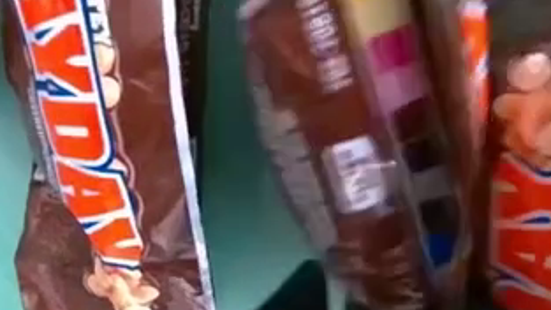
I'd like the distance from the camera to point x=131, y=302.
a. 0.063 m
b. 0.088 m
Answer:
b
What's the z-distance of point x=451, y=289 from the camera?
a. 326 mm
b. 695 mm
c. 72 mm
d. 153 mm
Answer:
c
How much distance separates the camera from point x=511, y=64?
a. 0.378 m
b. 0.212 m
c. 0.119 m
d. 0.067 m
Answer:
d
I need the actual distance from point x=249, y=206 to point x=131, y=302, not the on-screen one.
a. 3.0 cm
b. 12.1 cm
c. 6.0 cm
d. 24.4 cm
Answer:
a
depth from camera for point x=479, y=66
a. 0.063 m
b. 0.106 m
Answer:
a
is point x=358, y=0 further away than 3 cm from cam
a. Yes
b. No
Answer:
a
